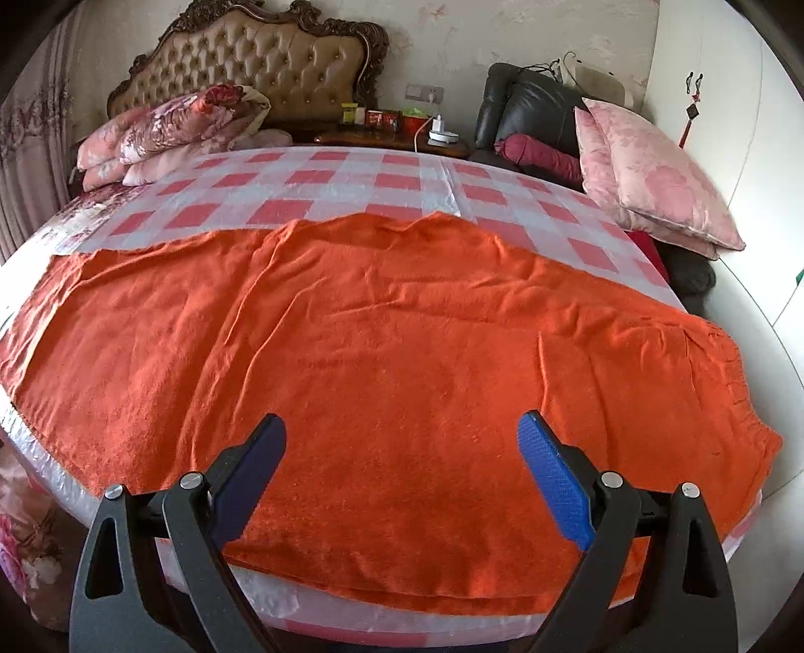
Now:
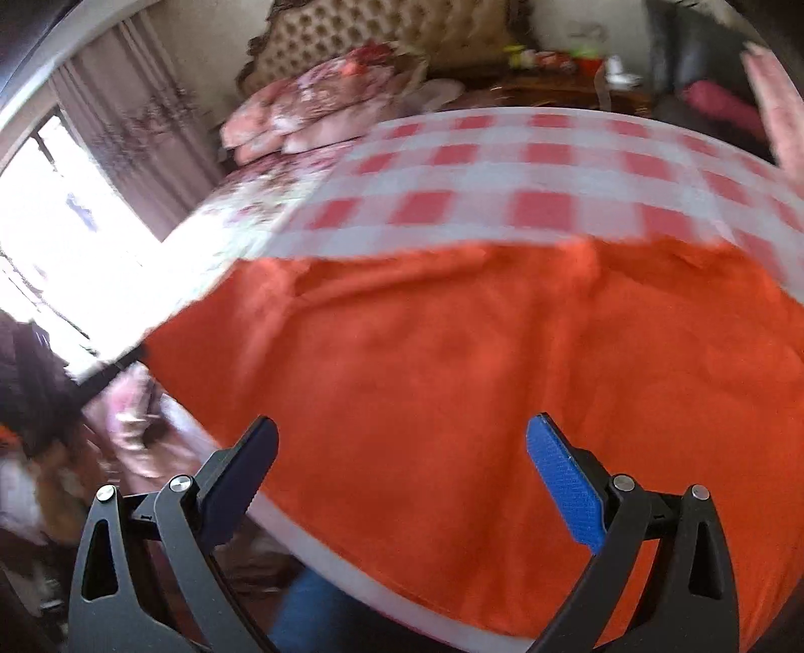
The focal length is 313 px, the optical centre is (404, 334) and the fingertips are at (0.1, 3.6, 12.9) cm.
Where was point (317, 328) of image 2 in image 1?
[91, 298]
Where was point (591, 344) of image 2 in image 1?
[278, 290]
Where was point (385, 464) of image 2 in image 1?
[109, 386]
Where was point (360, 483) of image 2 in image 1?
[90, 403]
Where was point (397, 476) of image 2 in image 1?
[114, 394]
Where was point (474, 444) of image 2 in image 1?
[168, 362]
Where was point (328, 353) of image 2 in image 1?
[93, 315]
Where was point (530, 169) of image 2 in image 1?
[288, 187]
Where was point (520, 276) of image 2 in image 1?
[237, 249]
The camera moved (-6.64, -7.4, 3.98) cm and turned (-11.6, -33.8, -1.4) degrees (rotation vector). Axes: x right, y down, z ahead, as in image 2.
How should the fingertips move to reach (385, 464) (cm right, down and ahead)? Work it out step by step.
Same point in image 1: (109, 386)
Lens distortion: noticeable, but triangulation still works here
With the camera's turn undone = (109, 386) rotated by (11.6, 33.8, 1.4) degrees = (353, 312)
Shift in y = 312 - 464 = -152 px
Pixels from centre = 312 - 334 = -22 px
Depth = (focal length * move down - pixels from centre * move ahead) / shift = (313 * (-7.4) - (-22) * 3.98) / (-152) = (-2316.2 - (-87.56)) / (-152) = -2228.64 / (-152) = 14.7 cm
Right of the camera ~ -1.0 cm
Down from the camera ~ 6.5 cm
Offset = (right, down, depth) - fingertips = (-1.0, 6.5, 14.7) - (0.1, 3.6, 12.9) = (-1.1, 2.9, 1.8) cm
Would the fingertips close on that exact spot? no
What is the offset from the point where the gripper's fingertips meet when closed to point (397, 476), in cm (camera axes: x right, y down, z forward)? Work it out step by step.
Same point in image 1: (114, 394)
Lens distortion: noticeable, but triangulation still works here
With the camera's turn undone = (114, 394) rotated by (11.6, 33.8, 1.4) degrees = (356, 318)
Shift in y = 318 - 476 = -158 px
Pixels from centre = 318 - 334 = -16 px
Depth = (focal length * move down - pixels from centre * move ahead) / shift = (313 * (-7.4) - (-16) * 3.98) / (-158) = (-2316.2 - (-63.68)) / (-158) = -2252.52 / (-158) = 14.3 cm
Right of the camera ~ -0.4 cm
Down from the camera ~ 7.0 cm
Offset = (right, down, depth) - fingertips = (-0.4, 7.0, 14.3) - (0.1, 3.6, 12.9) = (-0.5, 3.4, 1.4) cm
Would the fingertips close on that exact spot? no
